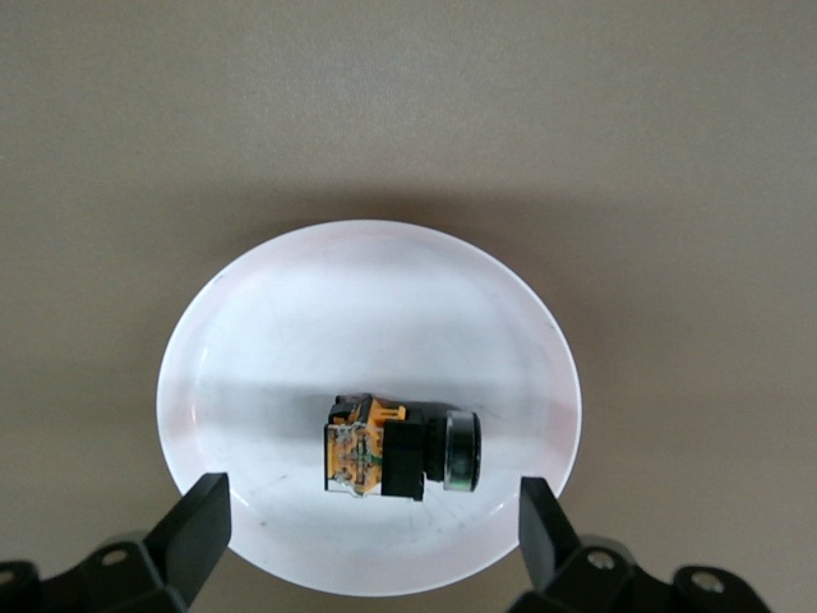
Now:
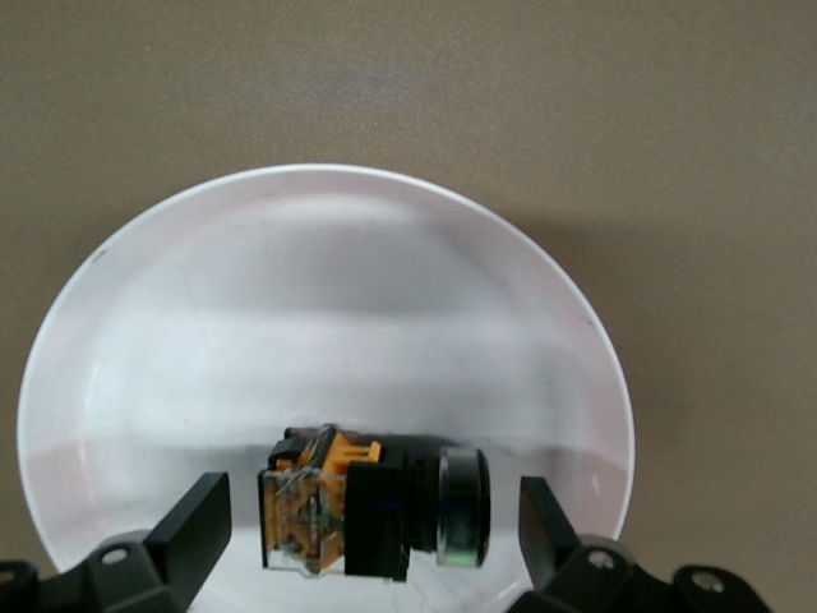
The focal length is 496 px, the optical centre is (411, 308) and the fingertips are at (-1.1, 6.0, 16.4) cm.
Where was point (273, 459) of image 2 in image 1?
[331, 416]
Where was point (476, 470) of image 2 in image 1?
[472, 426]
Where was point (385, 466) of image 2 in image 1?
[409, 423]
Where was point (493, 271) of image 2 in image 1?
[486, 289]
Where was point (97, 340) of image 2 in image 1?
[206, 333]
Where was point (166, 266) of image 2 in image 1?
[255, 282]
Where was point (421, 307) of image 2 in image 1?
[435, 312]
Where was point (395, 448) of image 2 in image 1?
[415, 411]
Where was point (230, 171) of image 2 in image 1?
[305, 224]
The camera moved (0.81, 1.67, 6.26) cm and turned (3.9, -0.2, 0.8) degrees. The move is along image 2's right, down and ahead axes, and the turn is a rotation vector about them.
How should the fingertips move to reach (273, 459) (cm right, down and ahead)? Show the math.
In image 1: (331, 416)
Lens distortion: small
Without the rotation = (331, 416) rotated by (-3.9, 0.2, -0.8) degrees = (333, 453)
Parallax in x = 333 − 273 = 60 px
Pixels from centre = 333 − 411 = -78 px
Depth = (focal length × move right − pixels from centre × move ahead) ÷ parallax = (496 × 0.81 − (-78) × 6.26) ÷ 60 = (401.76 − (-488.28)) ÷ 60 = 890.04 ÷ 60 = 14.8 cm
Right of the camera = (x − centre x) × depth ÷ focal length = (273 − 411) × 14.8 ÷ 496 = -4.1 cm
Down from the camera = (y − centre y) × depth ÷ focal length = (459 − 308) × 14.8 ÷ 496 = 4.5 cm
Offset = (right, down, depth) − fingertips = (-4.1, 4.5, 14.8) − (-1.1, 6.0, 16.4) = (-3.0, -1.5, -1.6) cm
Between the fingers? maybe
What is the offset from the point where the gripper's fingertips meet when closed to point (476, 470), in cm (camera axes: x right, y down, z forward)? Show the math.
In image 1: (472, 426)
Lens distortion: small
Without the rotation = (472, 426) rotated by (-3.9, 0.2, -0.8) degrees = (477, 461)
Parallax in y = 461 − 470 = -9 px, too small to triangulate
Depth by eye ≈ 14.8 cm
Right of the camera = (x − centre x) × depth ÷ focal length = (476 − 411) × 14.8 ÷ 496 = 1.9 cm
Down from the camera = (y − centre y) × depth ÷ focal length = (470 − 308) × 14.8 ÷ 496 = 4.8 cm
Offset = (right, down, depth) − fingertips = (1.9, 4.8, 14.8) − (-1.1, 6.0, 16.4) = (3.0, -1.2, -1.6) cm
Between the fingers? maybe
